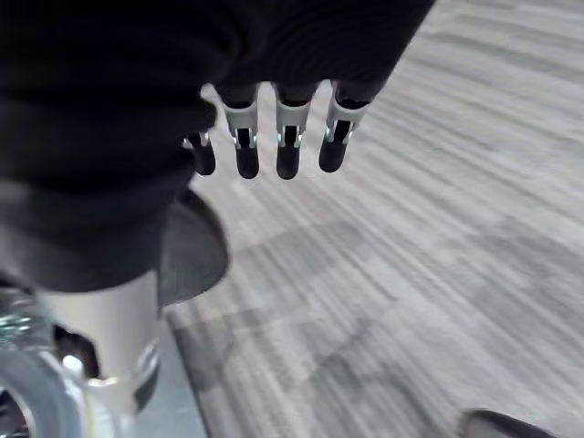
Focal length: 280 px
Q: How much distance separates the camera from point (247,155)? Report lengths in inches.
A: 6.8
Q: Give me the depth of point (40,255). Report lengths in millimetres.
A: 71
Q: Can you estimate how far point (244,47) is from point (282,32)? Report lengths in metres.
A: 0.009
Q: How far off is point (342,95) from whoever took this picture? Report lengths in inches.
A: 4.2
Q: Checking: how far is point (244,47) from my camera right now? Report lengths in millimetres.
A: 61
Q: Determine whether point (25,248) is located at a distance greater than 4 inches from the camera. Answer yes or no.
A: no
